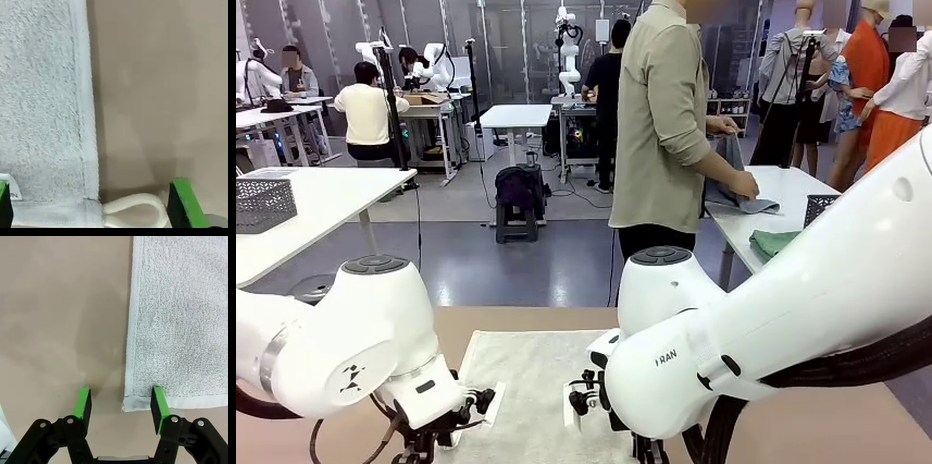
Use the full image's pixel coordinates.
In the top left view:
Measured in 3D, the distance from the point at (5,22) to the point at (194,31) is 8.2 centimetres.
Of the point at (162,227) and the point at (7,133), the camera is farther from the point at (162,227).
Comparing the point at (151,182) with the point at (194,31), the nearer to the camera is the point at (194,31).
The point at (35,75) appears at a camera distance of 12.9 centimetres.
In this image, the depth of the point at (5,22) is roughly 11.9 centimetres.
The segment joining the point at (151,182) and the point at (35,75) has a length of 7.9 centimetres.
